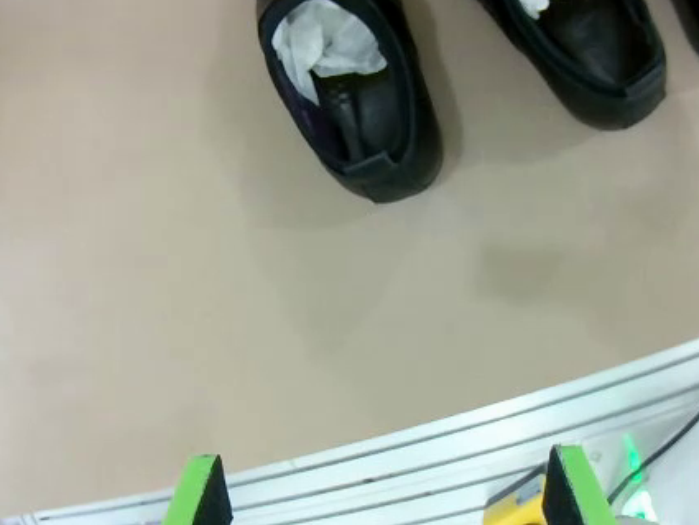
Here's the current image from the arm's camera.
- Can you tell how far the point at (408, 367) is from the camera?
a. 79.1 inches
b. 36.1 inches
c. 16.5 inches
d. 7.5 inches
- c
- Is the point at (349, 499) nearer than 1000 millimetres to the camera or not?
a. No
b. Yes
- b
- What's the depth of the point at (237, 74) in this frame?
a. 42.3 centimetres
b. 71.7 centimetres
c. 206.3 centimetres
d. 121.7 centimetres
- a
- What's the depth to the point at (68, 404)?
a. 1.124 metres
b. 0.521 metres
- b
